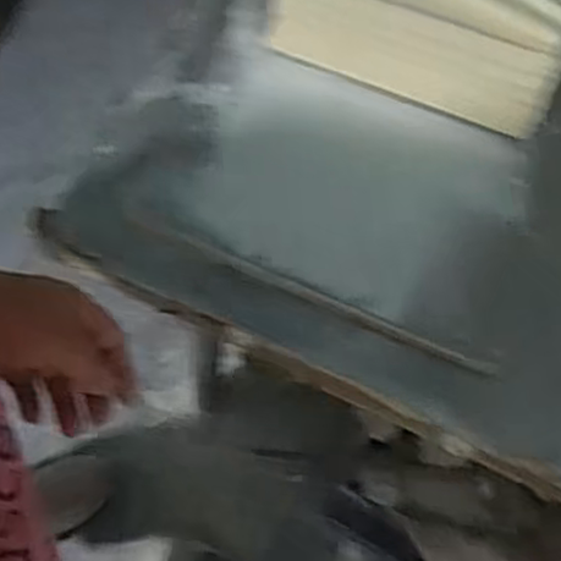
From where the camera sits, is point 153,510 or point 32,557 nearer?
point 32,557

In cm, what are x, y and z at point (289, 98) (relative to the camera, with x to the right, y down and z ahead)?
(0.8, -17.0, 79.8)

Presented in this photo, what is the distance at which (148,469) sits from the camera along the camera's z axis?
138.0cm

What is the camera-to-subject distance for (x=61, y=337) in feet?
1.683

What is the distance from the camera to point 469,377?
702 mm

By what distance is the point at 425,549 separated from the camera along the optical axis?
46.18 inches

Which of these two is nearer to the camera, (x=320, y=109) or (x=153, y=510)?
(x=320, y=109)

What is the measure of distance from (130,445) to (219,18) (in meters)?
0.760

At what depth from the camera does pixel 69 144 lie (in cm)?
160.3

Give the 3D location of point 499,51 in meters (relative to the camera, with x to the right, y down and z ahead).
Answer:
(0.191, -0.200, 0.749)

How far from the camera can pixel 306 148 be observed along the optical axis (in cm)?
79.1

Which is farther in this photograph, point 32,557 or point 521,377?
point 521,377

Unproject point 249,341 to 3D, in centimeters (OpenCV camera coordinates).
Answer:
(-2.4, 4.8, 69.3)

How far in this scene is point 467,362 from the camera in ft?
2.300

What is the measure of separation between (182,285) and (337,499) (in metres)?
0.566

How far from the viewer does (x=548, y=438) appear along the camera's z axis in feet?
2.247

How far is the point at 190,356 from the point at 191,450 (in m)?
0.154

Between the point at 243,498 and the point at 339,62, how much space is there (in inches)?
31.04

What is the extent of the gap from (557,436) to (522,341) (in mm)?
77

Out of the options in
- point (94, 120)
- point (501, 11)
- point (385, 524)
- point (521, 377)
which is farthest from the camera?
point (94, 120)

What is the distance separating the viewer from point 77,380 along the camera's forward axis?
518mm

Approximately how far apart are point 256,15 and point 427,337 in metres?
0.353

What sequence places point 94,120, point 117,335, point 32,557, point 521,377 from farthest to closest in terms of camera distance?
point 94,120 → point 521,377 → point 117,335 → point 32,557
